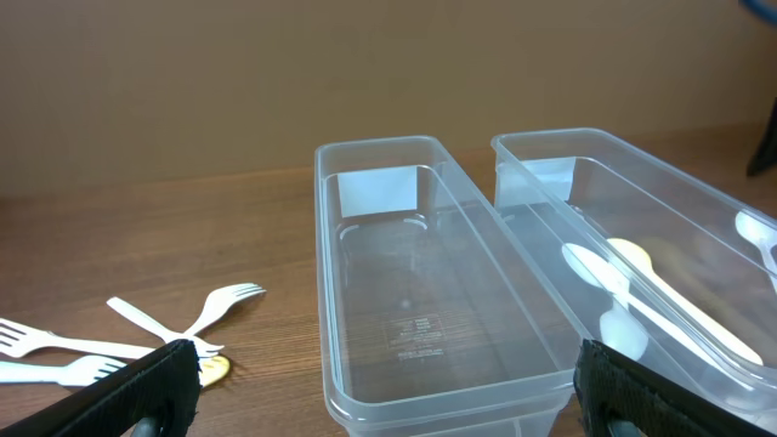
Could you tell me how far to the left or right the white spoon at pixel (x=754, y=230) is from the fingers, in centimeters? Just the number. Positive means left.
-26.7
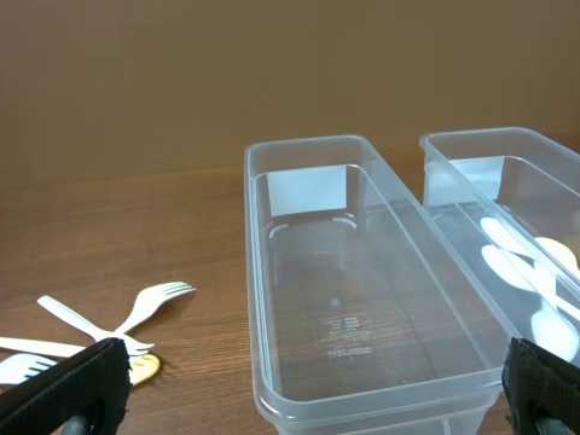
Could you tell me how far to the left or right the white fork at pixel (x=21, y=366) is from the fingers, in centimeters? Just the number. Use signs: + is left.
22.1
